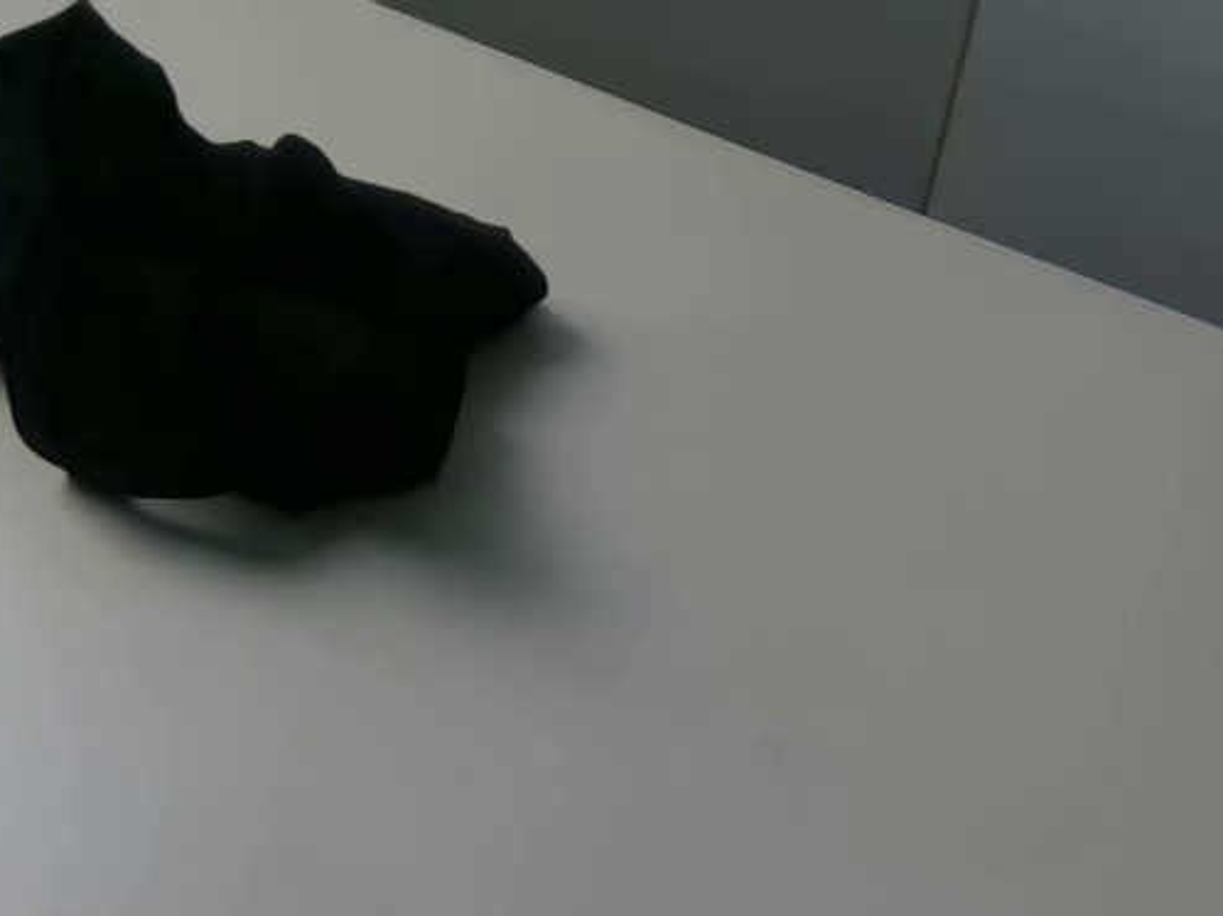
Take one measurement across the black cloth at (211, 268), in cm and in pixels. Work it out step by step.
Real span ≈ 14.7 cm
Opposite edges: (93, 489), (280, 141)
Apparent span = sqrt((280 - 93)^2 + (489 - 141)^2) = 395 px
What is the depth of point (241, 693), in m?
0.48
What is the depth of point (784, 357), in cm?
59.6
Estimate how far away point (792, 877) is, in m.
0.45
